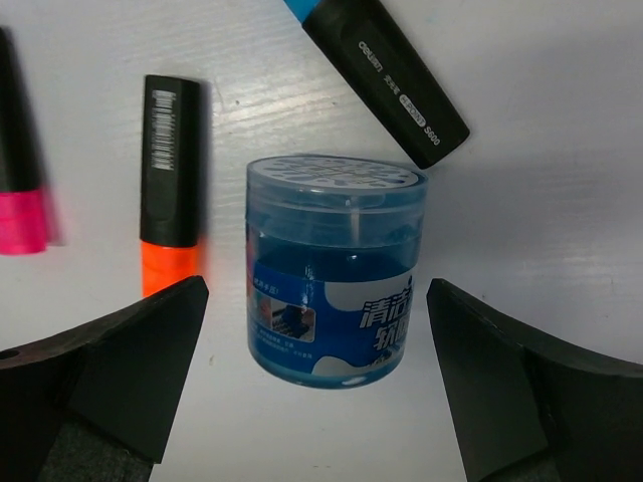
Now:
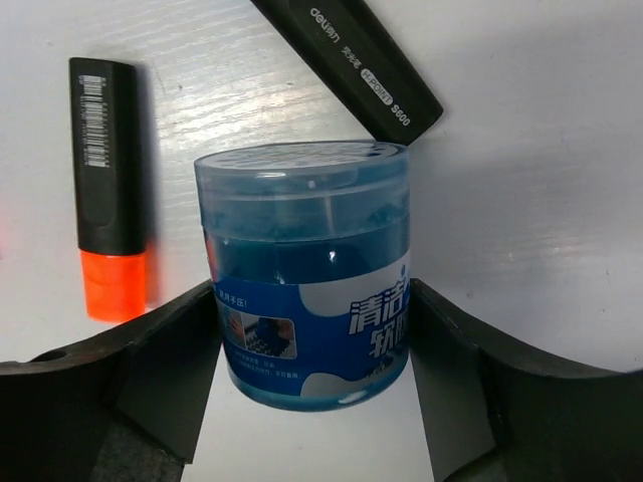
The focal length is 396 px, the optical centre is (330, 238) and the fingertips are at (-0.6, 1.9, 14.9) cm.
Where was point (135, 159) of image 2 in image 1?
[194, 163]
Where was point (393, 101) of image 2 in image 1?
[426, 124]
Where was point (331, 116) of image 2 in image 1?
[368, 133]
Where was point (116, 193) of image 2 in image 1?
[176, 193]
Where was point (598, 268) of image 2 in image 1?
[604, 278]
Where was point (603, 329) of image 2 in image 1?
[606, 334]
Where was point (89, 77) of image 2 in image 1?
[162, 92]
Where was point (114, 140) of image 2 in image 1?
[178, 147]
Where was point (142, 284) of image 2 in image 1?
[191, 273]
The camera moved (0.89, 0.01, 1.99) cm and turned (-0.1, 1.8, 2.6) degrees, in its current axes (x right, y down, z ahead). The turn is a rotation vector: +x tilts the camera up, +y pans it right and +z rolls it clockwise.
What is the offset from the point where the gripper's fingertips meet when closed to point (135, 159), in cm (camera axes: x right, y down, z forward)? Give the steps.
In image 1: (194, 163)
Lens distortion: small
With the camera's turn undone = (194, 163) rotated by (0.1, -1.8, -2.6) degrees = (177, 168)
Disparity in x = 177 − 135 = 42 px
Pixels from centre = 177 − 330 = -153 px
Depth = (focal length × move right − pixels from centre × move ahead) ÷ disparity = (396 × 0.89 − (-153) × 1.99) ÷ 42 = (352.44 − (-304.47)) ÷ 42 = 656.91 ÷ 42 = 15.6 cm
Right of the camera = (x − centre x) × depth ÷ focal length = (135 − 330) × 15.6 ÷ 396 = -7.7 cm
Down from the camera = (y − centre y) × depth ÷ focal length = (159 − 238) × 15.6 ÷ 396 = -3.1 cm
From the fingertips = (right, down, depth) − fingertips = (-7.7, -3.1, 15.6) − (-0.6, 1.9, 14.9) = (-7.1, -5.0, 0.7) cm
Between the fingers? no
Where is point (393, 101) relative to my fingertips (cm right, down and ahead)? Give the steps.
In image 1: (426, 124)
Lens distortion: small
With the camera's turn undone = (426, 124) rotated by (0.1, -1.8, -2.6) degrees = (408, 120)
Disparity in y = 120 − 101 = 19 px
Pixels from centre = 120 − 238 = -118 px
Depth = (focal length × move down − pixels from centre × move ahead) ÷ disparity = (396 × 0.01 − (-118) × 1.99) ÷ 19 = (3.96 − (-234.82)) ÷ 19 = 238.78 ÷ 19 = 12.6 cm
Right of the camera = (x − centre x) × depth ÷ focal length = (393 − 330) × 12.6 ÷ 396 = 2.0 cm
Down from the camera = (y − centre y) × depth ÷ focal length = (101 − 238) × 12.6 ÷ 396 = -4.4 cm
From the fingertips = (right, down, depth) − fingertips = (2.0, -4.4, 12.6) − (-0.6, 1.9, 14.9) = (2.6, -6.3, -2.3) cm
Between the fingers? no
